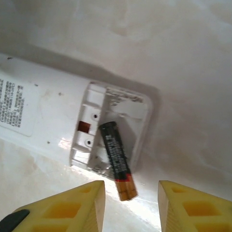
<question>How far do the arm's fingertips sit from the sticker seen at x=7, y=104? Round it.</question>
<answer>4 in</answer>
